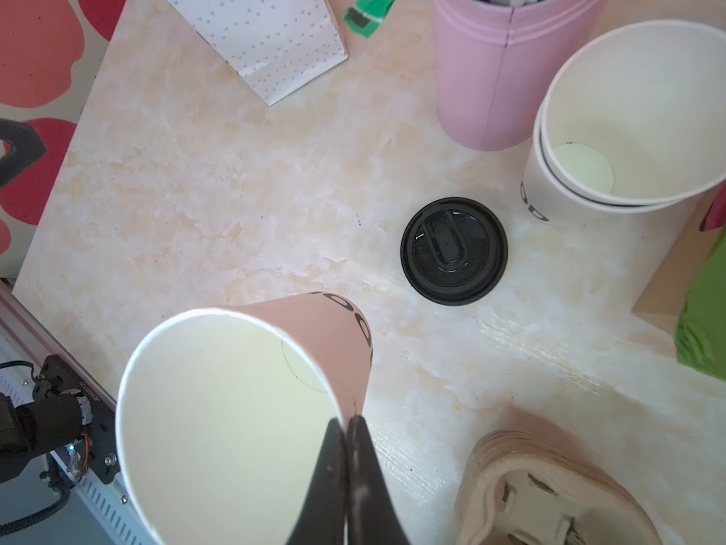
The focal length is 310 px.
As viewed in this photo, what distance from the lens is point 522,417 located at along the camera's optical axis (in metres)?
0.278

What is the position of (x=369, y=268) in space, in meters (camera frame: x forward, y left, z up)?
(0.322, -0.006, 0.005)

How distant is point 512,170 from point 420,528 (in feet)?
1.057

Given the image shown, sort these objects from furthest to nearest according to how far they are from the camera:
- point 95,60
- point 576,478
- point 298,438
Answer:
point 95,60 > point 576,478 > point 298,438

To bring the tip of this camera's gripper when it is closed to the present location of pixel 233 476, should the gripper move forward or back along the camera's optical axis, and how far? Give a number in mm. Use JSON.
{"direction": "forward", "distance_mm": 32}

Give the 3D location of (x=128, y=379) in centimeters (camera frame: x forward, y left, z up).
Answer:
(10.1, 8.0, -3.4)

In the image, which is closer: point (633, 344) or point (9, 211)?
point (633, 344)

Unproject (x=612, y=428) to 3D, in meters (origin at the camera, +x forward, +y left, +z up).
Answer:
(0.261, -0.198, -0.116)

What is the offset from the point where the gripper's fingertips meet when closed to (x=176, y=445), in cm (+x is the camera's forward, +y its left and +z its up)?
(2.3, 6.7, -1.8)

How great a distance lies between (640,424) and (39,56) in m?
0.864

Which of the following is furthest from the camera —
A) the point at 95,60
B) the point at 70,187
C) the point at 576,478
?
the point at 95,60

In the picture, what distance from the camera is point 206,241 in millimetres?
380

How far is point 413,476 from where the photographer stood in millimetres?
299

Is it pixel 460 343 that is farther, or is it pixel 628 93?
pixel 460 343

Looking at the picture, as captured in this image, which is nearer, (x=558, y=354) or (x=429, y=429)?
(x=558, y=354)

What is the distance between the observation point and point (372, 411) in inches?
12.29

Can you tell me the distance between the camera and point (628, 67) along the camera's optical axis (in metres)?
0.160

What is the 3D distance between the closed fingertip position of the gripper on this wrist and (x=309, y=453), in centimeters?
6.3

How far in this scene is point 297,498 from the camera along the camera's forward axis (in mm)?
124

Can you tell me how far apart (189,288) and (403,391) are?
0.948 ft

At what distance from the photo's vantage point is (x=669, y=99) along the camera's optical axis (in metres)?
0.158

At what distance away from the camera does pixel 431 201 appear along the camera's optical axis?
1.010 feet

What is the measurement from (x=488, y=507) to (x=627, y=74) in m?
0.252

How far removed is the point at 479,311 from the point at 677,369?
14.3cm

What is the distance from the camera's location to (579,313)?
0.271 meters

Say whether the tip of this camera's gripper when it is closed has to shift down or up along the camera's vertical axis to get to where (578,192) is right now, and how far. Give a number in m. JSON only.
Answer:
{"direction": "up", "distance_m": 0.088}

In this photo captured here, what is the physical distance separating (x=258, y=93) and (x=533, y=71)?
0.937ft
